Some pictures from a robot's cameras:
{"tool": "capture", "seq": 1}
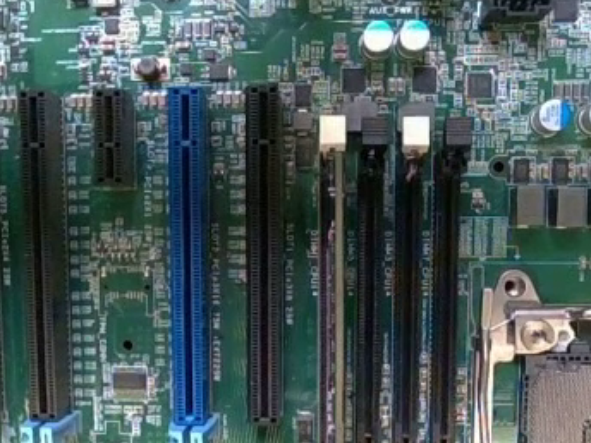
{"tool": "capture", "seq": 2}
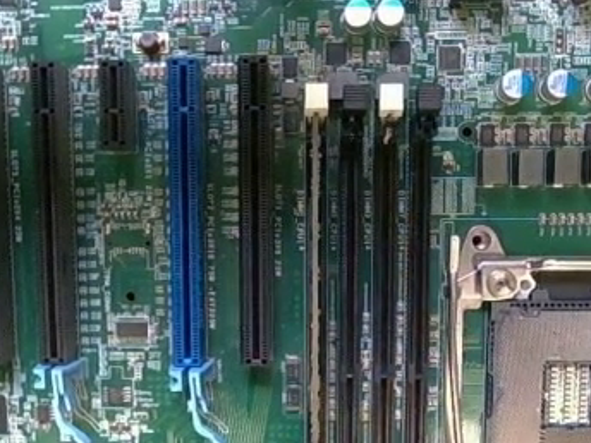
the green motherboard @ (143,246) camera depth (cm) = 20.9
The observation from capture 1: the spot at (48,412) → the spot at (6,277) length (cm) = 4.1
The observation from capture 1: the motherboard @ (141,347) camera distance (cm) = 18.9
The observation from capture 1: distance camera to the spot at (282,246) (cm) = 18.5
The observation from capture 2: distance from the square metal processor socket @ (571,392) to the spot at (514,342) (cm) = 2.4
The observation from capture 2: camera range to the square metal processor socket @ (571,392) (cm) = 20.4
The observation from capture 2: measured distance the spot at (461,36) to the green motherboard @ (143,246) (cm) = 11.4
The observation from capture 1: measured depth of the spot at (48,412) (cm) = 18.0
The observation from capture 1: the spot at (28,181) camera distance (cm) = 18.4
